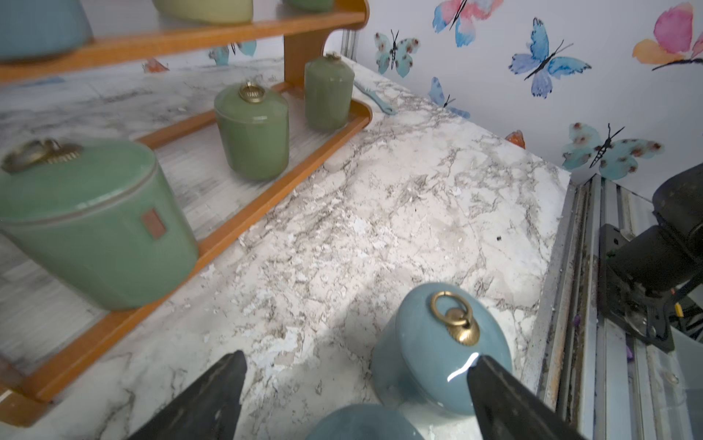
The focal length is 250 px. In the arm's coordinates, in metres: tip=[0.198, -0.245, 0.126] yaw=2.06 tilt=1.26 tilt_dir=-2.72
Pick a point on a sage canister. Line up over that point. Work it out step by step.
Sage canister: at (91, 214)
Spot straight below the gripper: (325, 421)
Gap right in the image ≈ -0.138 m
Gap up in the image ≈ 0.064 m
Image right, in the arm's axes = (cos(yaw), sin(yaw)) = (cos(2.06), sin(2.06)) = (-0.470, 0.883)
Image up, in the arm's axes = (-sin(yaw), cos(yaw)) = (-0.883, -0.470)
Move = gap right * image right + gap up * image up = -0.138 * (-0.470, 0.883) + 0.064 * (-0.883, -0.470) = (0.008, -0.152) m
Goal = tip + move = (0.198, -0.245) + (0.008, -0.152) = (0.206, -0.397) m
Distance to move = sqrt(0.008^2 + (-0.152)^2) = 0.152 m
Lined up already (within 0.02 m)? 0.152 >= 0.02, so no
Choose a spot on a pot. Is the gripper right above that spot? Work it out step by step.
Pot: at (328, 72)
Spot straight below the gripper: (325, 421)
Gap right in the image ≈ -0.034 m
Gap up in the image ≈ 0.353 m
Image right, in the arm's axes = (cos(yaw), sin(yaw)) = (cos(2.06), sin(2.06)) = (-0.470, 0.883)
Image up, in the arm's axes = (-sin(yaw), cos(yaw)) = (-0.883, -0.470)
Move = gap right * image right + gap up * image up = -0.034 * (-0.470, 0.883) + 0.353 * (-0.883, -0.470) = (-0.296, -0.196) m
Goal = tip + move = (0.198, -0.245) + (-0.296, -0.196) = (-0.098, -0.441) m
Distance to move = sqrt((-0.296)^2 + (-0.196)^2) = 0.355 m
Lined up (within 0.02 m)? 0.355 >= 0.02, so no
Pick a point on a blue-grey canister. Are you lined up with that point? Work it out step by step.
Blue-grey canister: at (443, 329)
Spot straight below the gripper: (325, 421)
Gap right in the image ≈ 0.058 m
Gap up in the image ≈ 0.029 m
Image right, in the arm's axes = (cos(yaw), sin(yaw)) = (cos(2.06), sin(2.06)) = (-0.470, 0.883)
Image up, in the arm's axes = (-sin(yaw), cos(yaw)) = (-0.883, -0.470)
Move = gap right * image right + gap up * image up = 0.058 * (-0.470, 0.883) + 0.029 * (-0.883, -0.470) = (-0.053, 0.038) m
Goal = tip + move = (0.198, -0.245) + (-0.053, 0.038) = (0.145, -0.207) m
Distance to move = sqrt((-0.053)^2 + 0.038^2) = 0.065 m
Lined up (within 0.02 m)? 0.065 >= 0.02, so no
